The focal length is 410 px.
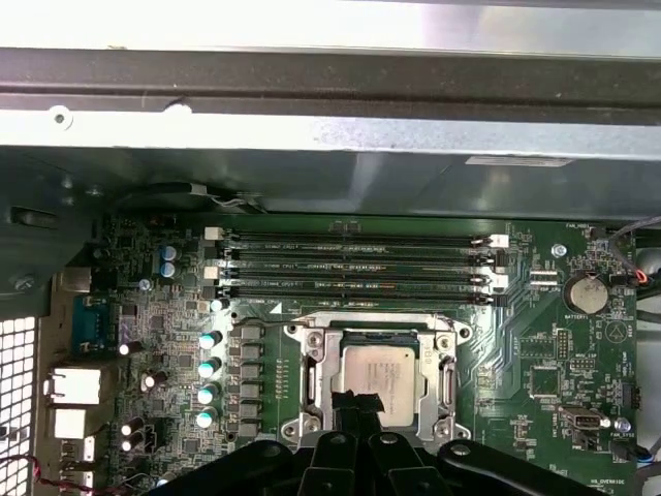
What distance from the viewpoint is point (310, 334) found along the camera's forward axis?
0.217 meters

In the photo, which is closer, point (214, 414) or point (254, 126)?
point (254, 126)

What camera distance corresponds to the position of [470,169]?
0.434 ft

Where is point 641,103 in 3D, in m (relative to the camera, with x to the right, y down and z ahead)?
(0.059, -0.028, 0.077)

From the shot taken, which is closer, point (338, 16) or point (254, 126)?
point (254, 126)

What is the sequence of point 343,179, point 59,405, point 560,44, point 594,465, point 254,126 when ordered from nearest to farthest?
point 254,126 < point 343,179 < point 59,405 < point 594,465 < point 560,44

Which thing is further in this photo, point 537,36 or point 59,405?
point 537,36

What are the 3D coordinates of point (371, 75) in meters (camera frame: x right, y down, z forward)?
(0.008, -0.033, 0.077)

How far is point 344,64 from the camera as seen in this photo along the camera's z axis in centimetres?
7.7

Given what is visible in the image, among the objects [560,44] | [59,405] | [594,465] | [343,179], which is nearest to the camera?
[343,179]

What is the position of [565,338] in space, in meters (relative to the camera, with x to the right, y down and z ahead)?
(0.130, 0.047, 0.224)

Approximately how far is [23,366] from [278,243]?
0.428 feet

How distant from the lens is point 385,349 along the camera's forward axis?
0.215 meters

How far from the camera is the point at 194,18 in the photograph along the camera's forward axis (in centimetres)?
25.4

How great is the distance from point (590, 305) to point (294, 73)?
0.213 m

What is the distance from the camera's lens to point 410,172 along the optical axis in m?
0.137

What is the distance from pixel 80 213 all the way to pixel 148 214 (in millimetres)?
55

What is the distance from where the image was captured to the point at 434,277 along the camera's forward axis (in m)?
0.223

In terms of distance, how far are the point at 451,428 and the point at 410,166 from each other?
0.154 m

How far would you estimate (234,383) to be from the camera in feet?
0.730

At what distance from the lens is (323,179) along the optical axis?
0.158 m

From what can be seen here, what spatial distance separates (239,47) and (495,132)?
0.731ft

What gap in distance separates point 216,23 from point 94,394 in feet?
0.734
